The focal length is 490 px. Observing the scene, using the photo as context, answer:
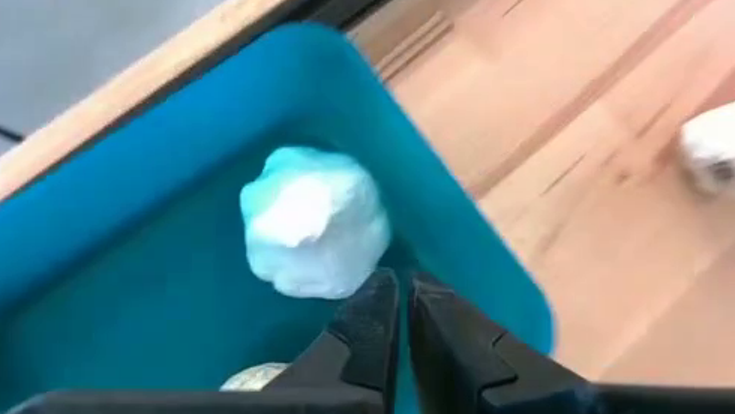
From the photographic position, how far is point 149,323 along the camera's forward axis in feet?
0.62

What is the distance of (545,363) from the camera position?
0.06 metres

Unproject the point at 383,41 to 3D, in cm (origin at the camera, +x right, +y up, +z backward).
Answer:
(0.7, 7.5, -22.0)

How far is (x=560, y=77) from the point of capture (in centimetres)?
22.5

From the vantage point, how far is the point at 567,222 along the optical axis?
21.3 centimetres

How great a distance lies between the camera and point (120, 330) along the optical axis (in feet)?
0.61

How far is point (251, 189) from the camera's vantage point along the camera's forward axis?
16.9cm

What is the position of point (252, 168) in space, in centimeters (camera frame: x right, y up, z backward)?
(-4.7, 1.6, -20.0)

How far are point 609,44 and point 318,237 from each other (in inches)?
6.84

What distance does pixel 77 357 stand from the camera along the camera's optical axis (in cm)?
18.4

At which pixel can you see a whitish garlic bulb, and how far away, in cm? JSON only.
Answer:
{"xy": [314, 221], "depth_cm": 15.0}

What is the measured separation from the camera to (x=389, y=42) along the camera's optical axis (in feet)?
0.72

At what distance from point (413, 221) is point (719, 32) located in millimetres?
189

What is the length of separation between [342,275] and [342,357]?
0.344 ft

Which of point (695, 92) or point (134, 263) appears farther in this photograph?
point (695, 92)

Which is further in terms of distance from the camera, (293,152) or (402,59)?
(402,59)

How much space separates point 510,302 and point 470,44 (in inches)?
5.03

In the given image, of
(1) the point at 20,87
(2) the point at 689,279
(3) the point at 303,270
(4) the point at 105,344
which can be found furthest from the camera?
(1) the point at 20,87
